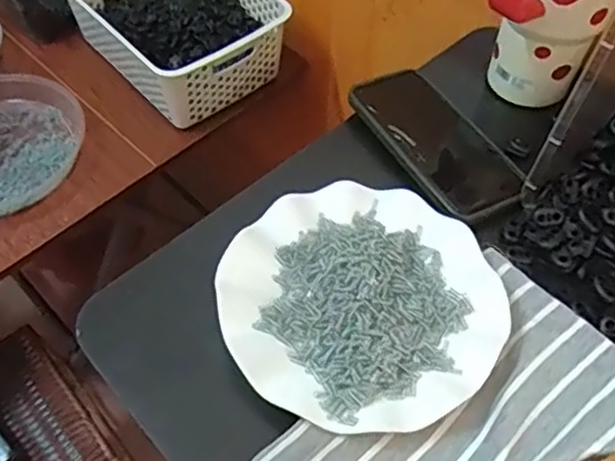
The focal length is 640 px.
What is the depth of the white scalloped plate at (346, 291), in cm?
43.6
